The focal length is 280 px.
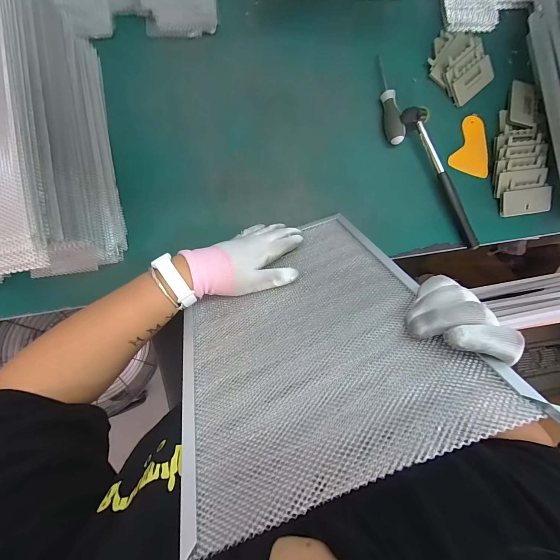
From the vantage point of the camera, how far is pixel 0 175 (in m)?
0.325

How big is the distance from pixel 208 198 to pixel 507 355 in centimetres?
42.9

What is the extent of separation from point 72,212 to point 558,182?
70.3 centimetres

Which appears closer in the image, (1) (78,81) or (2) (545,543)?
(2) (545,543)

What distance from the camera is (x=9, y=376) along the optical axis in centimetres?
26.9

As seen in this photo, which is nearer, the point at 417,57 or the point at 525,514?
the point at 525,514

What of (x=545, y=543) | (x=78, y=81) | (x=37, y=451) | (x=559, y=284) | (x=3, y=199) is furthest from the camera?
(x=559, y=284)

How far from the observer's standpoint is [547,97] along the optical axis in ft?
1.438

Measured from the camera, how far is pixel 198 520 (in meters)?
0.195

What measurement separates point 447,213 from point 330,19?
0.377 m

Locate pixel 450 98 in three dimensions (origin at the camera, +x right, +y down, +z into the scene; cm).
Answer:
(29.1, -31.1, 48.4)

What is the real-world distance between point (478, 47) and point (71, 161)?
2.108 ft

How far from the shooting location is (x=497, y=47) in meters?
0.492

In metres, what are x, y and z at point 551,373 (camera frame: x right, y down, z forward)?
(0.854, 0.295, 0.892)

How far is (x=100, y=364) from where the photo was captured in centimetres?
28.7

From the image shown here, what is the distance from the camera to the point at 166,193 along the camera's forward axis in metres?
0.461

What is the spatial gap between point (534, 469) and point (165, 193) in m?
0.553

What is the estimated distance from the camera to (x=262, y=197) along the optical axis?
46.7 centimetres

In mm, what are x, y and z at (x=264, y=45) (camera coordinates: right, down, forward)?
(-25, -384, 464)

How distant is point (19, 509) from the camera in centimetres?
21.1

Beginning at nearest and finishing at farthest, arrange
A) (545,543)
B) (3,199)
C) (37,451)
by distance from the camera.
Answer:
(545,543) → (37,451) → (3,199)

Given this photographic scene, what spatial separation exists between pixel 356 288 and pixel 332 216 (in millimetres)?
170

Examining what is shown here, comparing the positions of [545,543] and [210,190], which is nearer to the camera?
[545,543]
